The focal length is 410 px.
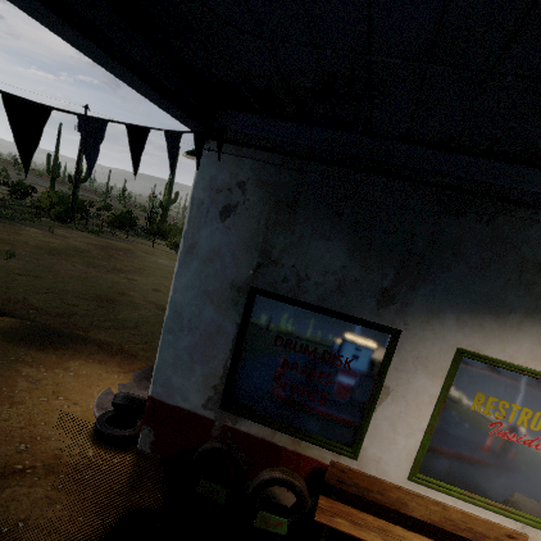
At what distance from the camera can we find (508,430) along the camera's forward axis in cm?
421

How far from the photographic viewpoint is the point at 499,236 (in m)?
4.18

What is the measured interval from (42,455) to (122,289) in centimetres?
1033

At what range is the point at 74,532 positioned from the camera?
3600 millimetres

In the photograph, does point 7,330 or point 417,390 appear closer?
point 417,390

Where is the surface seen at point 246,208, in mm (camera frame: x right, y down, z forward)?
(-277, -683, 4766)

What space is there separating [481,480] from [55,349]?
7267mm

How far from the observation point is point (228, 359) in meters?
4.86

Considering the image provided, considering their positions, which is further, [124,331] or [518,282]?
[124,331]

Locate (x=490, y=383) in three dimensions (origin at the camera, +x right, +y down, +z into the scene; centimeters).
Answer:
(227, 119, 425)

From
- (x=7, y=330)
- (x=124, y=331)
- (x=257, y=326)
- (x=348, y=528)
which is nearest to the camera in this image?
(x=348, y=528)

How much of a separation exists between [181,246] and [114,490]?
9.60 ft

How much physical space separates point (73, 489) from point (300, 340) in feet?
9.92

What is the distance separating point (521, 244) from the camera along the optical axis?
13.6ft

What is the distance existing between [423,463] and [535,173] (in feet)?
10.1

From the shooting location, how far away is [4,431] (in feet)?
15.5

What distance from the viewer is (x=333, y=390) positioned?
4.63 m

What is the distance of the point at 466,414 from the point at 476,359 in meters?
0.62

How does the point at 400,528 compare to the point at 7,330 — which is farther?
the point at 7,330

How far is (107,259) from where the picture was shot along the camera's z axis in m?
19.9

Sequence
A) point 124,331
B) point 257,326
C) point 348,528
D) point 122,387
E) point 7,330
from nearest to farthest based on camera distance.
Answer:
1. point 348,528
2. point 257,326
3. point 122,387
4. point 7,330
5. point 124,331

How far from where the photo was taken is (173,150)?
3.61 m

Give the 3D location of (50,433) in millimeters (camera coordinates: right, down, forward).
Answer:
(-2860, 2121, 4975)
